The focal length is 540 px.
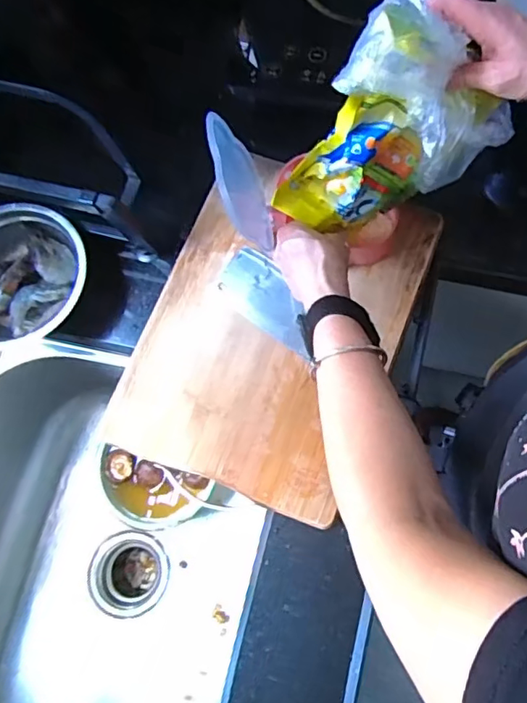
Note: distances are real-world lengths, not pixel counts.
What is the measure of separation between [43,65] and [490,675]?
0.701 m

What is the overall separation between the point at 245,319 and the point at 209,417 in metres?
0.113

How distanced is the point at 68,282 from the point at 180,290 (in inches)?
5.32

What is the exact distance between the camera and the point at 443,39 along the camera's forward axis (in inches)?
14.51

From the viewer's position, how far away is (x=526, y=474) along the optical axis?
207 millimetres

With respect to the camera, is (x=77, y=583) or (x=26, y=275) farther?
(x=77, y=583)

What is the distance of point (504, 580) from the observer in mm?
215

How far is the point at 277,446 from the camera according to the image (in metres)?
0.580

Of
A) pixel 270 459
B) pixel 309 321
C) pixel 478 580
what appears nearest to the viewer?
pixel 478 580

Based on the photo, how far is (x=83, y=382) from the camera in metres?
0.800

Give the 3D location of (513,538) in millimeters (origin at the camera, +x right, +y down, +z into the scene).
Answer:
(106, 78, 213)

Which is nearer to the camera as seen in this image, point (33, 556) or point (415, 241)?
point (415, 241)

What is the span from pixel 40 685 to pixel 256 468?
487mm

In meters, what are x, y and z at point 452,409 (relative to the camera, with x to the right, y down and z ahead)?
(0.480, 0.145, 1.292)

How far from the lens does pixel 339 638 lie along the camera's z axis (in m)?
0.547

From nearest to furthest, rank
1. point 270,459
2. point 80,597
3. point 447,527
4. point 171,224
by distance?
1. point 447,527
2. point 270,459
3. point 171,224
4. point 80,597

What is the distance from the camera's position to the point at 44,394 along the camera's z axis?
0.778 metres

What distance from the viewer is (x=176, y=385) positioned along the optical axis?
0.614 m

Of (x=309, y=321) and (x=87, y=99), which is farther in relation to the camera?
(x=87, y=99)

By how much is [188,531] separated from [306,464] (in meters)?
0.312

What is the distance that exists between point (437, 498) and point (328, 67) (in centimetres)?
51.6

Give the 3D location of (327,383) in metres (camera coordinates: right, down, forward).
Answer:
(0.046, 0.021, 0.366)

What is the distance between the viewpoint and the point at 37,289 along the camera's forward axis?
678 millimetres
